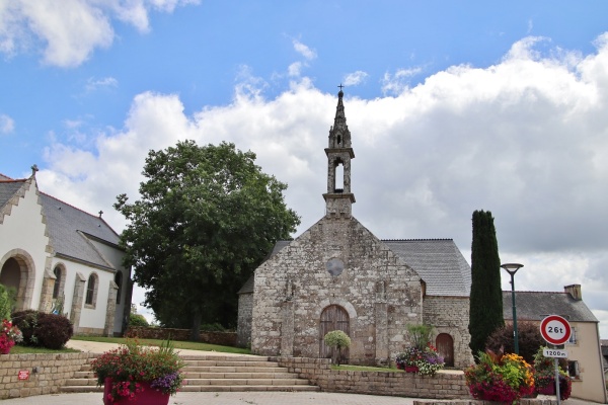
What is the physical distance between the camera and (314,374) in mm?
17938

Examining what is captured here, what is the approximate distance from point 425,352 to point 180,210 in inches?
806

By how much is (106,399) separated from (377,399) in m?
8.71

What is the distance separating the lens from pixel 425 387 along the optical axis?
17.0 meters

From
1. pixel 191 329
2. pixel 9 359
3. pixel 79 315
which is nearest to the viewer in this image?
pixel 9 359

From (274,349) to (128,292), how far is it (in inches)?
636

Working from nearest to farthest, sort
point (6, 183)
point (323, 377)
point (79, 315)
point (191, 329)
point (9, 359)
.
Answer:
point (9, 359), point (323, 377), point (6, 183), point (79, 315), point (191, 329)

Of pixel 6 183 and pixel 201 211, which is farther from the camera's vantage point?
pixel 201 211

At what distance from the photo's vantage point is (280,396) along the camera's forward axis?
15367 mm

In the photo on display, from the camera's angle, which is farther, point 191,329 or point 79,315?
point 191,329

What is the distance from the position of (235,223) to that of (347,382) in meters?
16.3

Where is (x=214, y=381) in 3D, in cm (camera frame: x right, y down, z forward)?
(-298, 595, 1667)

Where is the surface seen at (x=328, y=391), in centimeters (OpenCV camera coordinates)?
(87, 659, 1748)

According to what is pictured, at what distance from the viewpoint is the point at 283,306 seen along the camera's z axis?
84.5ft

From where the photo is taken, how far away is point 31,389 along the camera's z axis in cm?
1409

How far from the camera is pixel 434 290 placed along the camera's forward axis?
29.1 m

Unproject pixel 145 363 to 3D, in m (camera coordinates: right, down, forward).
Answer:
(-3.29, 3.35, 10.39)

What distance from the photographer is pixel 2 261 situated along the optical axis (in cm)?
2230

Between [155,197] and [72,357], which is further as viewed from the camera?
[155,197]

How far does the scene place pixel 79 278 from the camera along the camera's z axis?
29031mm

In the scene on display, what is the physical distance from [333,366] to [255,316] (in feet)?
25.4

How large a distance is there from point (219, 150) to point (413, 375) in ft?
81.7

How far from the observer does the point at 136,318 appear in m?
42.9
